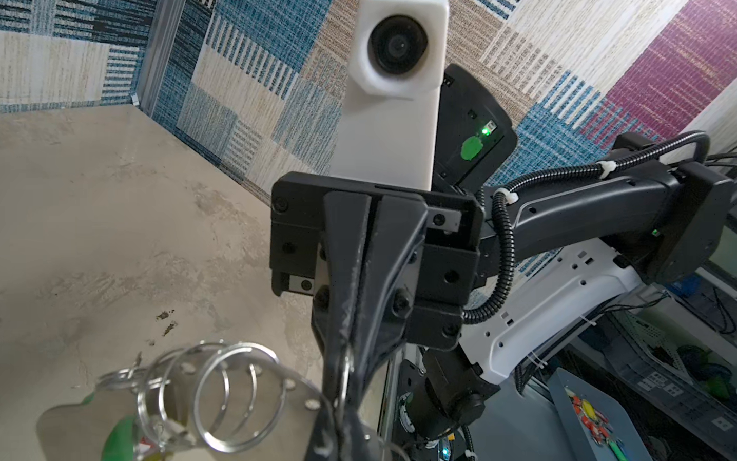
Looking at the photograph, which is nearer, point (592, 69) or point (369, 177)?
point (369, 177)

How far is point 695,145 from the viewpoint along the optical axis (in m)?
0.370

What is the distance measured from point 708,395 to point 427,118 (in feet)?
9.198

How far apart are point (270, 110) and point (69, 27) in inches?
14.11

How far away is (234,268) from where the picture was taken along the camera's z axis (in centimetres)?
53.8

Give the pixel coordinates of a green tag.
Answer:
(117,444)

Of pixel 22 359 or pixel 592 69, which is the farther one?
pixel 592 69

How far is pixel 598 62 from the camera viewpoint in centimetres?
60.6

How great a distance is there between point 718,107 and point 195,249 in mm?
857

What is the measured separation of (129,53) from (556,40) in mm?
807

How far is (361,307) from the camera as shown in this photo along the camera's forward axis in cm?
10.9

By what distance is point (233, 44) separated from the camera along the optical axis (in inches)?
27.23

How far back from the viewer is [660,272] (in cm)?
35.6

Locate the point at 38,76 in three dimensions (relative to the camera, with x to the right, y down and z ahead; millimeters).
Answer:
(-553, -242, 521)

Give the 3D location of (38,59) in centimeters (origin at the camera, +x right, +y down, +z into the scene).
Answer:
(-53.9, -26.2, 50.8)

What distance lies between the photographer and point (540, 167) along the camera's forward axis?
680 millimetres

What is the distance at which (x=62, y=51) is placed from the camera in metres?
0.538

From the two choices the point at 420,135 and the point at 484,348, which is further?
the point at 484,348
